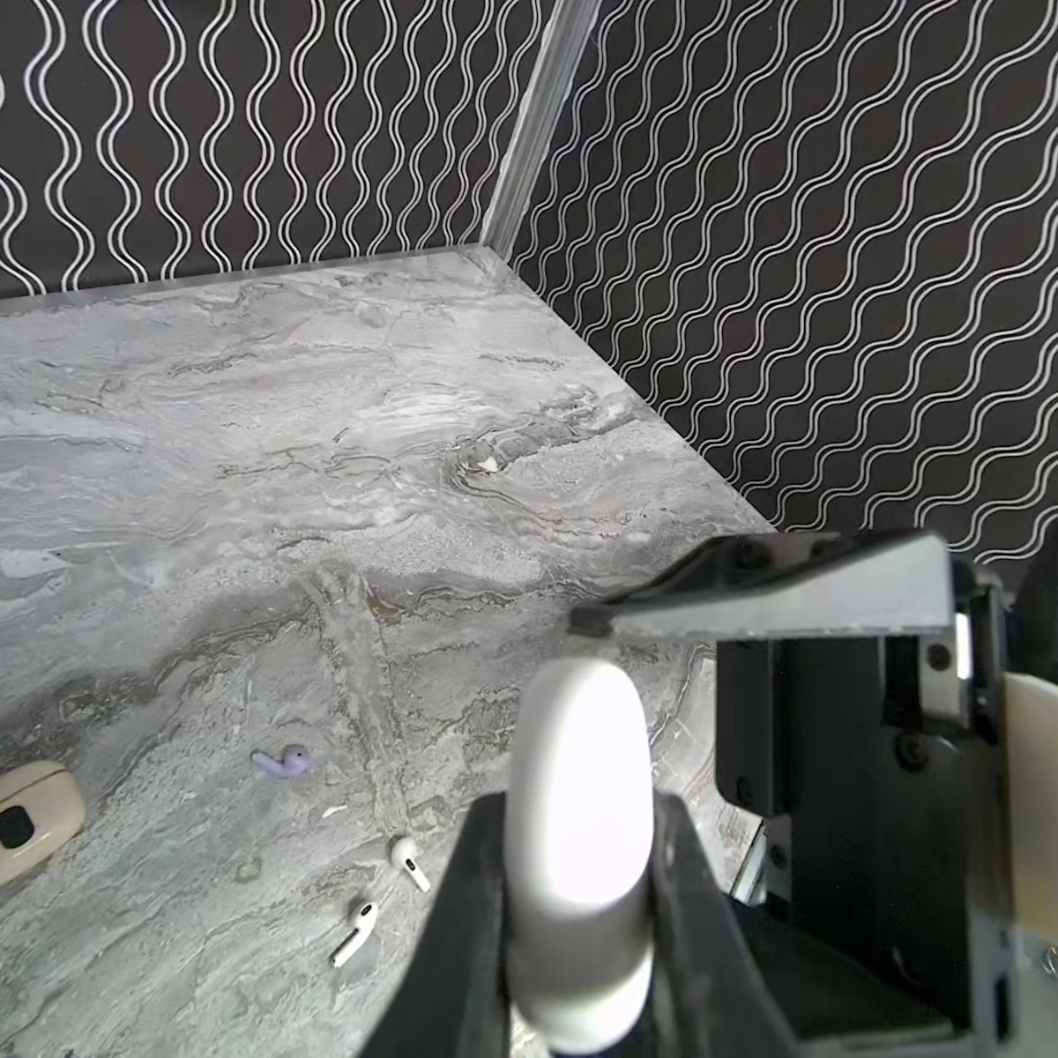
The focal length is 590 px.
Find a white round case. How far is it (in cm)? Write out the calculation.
Pixel: (579, 852)
Edges: (503, 856), (649, 856)
Size in pixels = 649 - 503 = 146 px
Real size ~ 1.8 cm
Depth = focal length * real size / size in pixels = 590 * 1.8 / 146 = 7.3 cm
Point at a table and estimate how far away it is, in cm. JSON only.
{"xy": [121, 503], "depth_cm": 43.1}
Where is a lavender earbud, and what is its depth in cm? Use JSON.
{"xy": [289, 763], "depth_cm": 37.3}
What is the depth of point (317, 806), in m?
0.373
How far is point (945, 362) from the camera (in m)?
0.636
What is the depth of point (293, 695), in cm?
40.4
